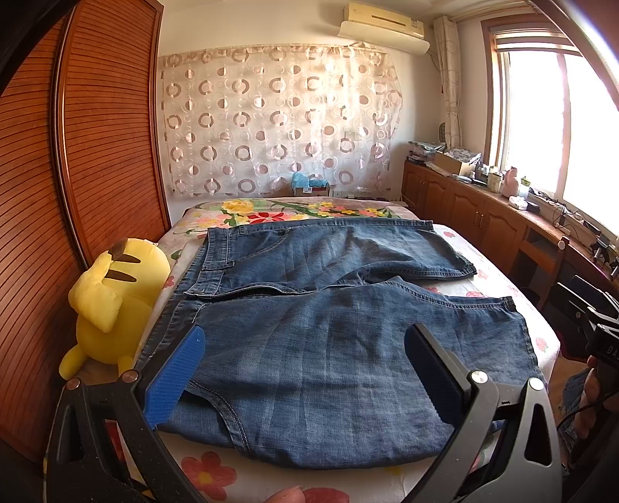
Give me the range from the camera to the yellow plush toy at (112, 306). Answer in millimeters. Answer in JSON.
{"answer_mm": 387}
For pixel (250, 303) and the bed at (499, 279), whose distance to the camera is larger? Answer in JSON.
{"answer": "bed at (499, 279)"}
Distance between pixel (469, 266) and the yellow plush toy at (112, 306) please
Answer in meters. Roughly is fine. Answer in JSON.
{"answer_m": 0.74}
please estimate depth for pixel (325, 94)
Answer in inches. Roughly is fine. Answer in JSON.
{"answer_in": 67}
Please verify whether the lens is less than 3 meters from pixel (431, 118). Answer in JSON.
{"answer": true}
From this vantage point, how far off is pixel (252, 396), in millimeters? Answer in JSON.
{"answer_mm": 191}
